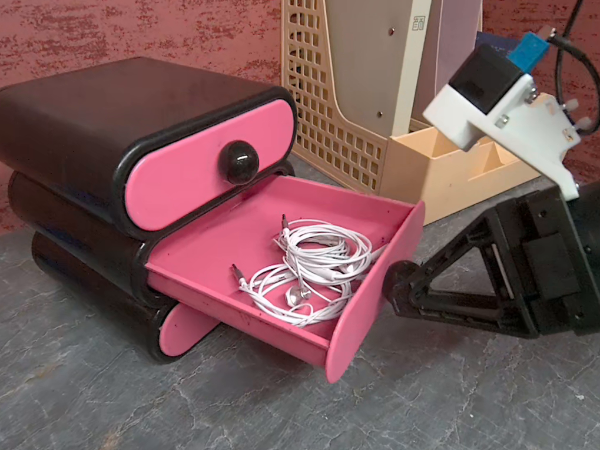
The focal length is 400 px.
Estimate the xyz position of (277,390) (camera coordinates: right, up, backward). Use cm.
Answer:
(-2.0, -12.8, -31.6)

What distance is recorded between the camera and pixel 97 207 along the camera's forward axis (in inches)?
10.07

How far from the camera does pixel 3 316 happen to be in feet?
1.211

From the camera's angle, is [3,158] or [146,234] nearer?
[146,234]

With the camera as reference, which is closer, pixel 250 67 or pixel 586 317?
pixel 586 317

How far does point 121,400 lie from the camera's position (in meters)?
0.301

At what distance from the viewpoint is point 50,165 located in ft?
0.895

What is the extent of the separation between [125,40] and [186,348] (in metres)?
0.390

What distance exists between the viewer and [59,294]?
0.398 meters

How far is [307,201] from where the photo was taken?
392mm

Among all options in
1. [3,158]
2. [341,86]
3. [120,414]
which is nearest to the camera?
[120,414]

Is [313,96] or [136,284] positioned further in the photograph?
[313,96]

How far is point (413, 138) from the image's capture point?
52.8 centimetres

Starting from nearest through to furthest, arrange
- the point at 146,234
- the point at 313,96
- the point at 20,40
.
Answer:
the point at 146,234 < the point at 20,40 < the point at 313,96

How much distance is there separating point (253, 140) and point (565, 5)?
61.0 cm

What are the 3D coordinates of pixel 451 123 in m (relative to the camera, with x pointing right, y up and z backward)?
(0.084, 0.053, -0.239)

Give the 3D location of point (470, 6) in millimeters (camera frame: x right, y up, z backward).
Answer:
(197, 237, -511)

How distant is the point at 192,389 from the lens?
12.32 inches

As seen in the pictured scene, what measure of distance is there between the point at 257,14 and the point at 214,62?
0.092 meters

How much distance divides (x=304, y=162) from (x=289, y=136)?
1.032 ft

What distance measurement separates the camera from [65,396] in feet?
0.986

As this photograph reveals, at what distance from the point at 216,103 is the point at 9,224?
1.306 ft

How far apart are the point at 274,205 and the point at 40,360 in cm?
25.4
